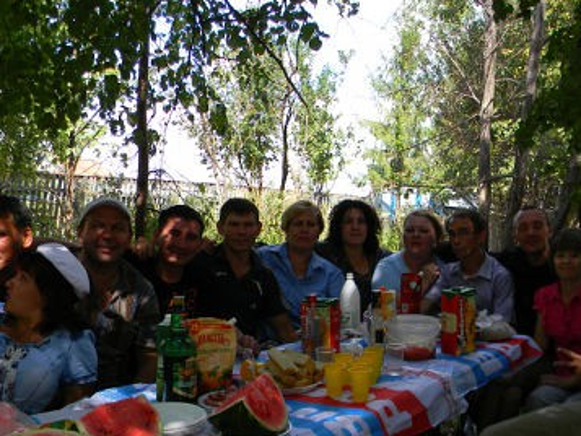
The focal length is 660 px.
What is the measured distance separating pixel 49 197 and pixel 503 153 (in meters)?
12.7

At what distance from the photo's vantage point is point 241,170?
1774 cm

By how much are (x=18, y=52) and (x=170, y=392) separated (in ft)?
10.7

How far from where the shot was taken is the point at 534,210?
4.43m

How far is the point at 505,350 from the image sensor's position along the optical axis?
3.54 m

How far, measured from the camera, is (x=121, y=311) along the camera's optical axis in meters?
3.42

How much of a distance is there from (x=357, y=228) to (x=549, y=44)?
1.97m

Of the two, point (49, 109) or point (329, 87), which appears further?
point (329, 87)

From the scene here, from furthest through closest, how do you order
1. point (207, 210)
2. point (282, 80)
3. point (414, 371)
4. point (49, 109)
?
point (282, 80) → point (207, 210) → point (49, 109) → point (414, 371)

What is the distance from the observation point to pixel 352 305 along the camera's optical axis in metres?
3.54

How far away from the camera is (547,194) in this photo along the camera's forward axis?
58.5ft

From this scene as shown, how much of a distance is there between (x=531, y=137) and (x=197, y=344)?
122 inches

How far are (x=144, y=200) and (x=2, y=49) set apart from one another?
2001 mm

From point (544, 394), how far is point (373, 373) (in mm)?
1404

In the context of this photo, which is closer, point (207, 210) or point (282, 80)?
point (207, 210)

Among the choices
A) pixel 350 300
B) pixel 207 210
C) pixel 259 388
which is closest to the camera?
pixel 259 388

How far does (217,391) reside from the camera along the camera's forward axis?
2439mm

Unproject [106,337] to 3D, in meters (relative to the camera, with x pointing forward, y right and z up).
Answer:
(3.36, -0.90, -0.60)

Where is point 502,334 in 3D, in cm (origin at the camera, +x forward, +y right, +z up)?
(372, 124, -68)

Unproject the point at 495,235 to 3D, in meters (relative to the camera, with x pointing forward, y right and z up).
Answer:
(18.39, 5.85, -0.48)

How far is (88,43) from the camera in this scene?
16.4ft

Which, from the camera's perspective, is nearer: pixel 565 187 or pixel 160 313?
pixel 160 313

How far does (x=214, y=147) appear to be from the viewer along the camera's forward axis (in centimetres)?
1787
